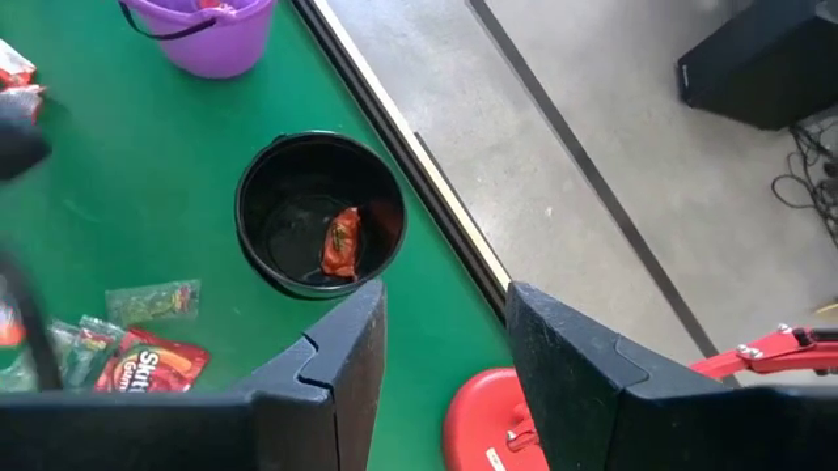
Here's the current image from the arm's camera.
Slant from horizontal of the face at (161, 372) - 7°
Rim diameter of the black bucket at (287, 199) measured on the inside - 138 mm
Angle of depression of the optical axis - 67°
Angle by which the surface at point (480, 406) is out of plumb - 81°
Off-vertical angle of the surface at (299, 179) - 10°
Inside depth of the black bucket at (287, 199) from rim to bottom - 112 mm
